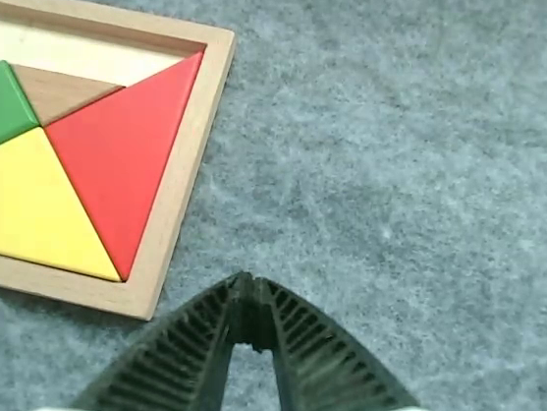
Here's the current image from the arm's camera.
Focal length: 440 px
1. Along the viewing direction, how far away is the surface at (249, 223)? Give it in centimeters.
16.5 centimetres
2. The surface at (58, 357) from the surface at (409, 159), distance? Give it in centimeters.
14.4 centimetres
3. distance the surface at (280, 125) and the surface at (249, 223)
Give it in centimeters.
4.3 centimetres
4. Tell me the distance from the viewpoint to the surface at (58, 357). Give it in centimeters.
14.8 centimetres
